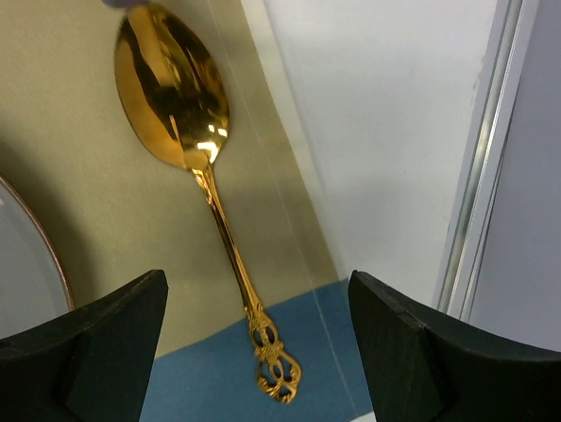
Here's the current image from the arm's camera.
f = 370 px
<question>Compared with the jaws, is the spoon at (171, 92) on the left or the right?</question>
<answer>left</answer>
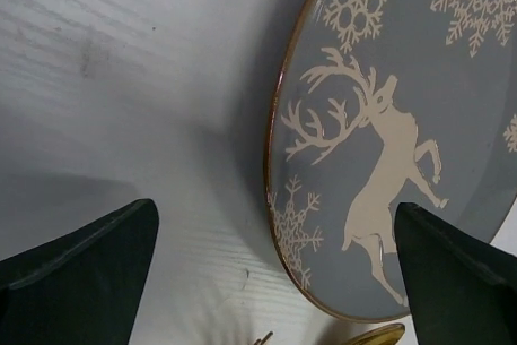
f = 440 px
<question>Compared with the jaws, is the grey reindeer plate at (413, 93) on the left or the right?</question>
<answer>right</answer>
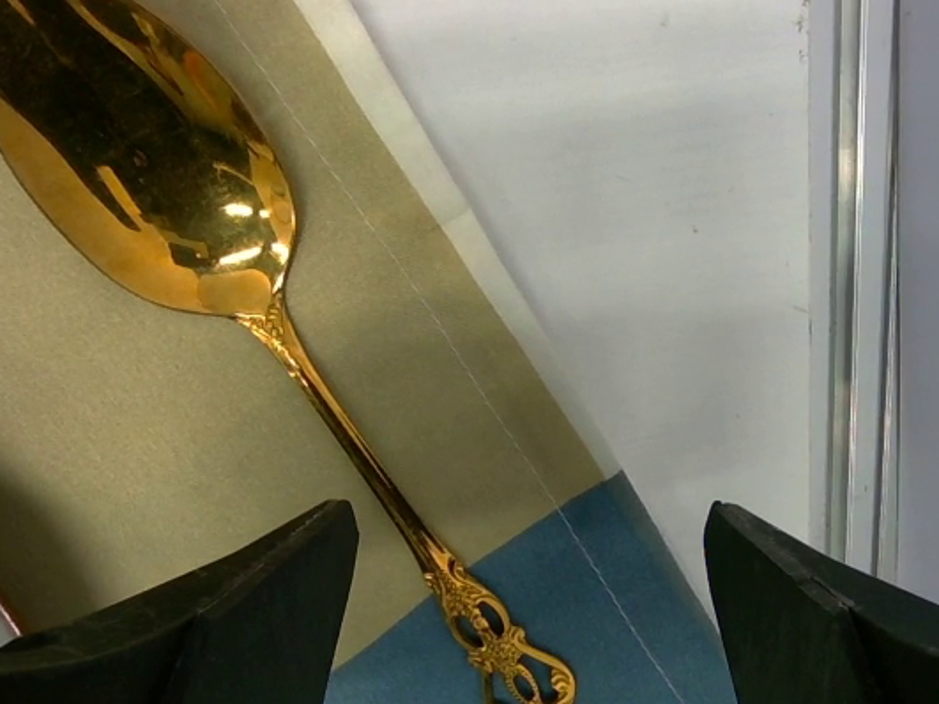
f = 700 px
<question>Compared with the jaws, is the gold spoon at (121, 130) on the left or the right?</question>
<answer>left</answer>
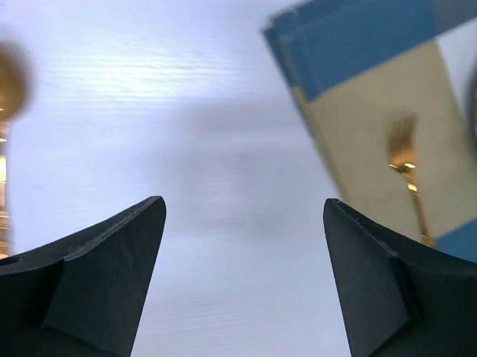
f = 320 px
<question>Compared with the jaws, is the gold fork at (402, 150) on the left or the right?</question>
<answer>right</answer>
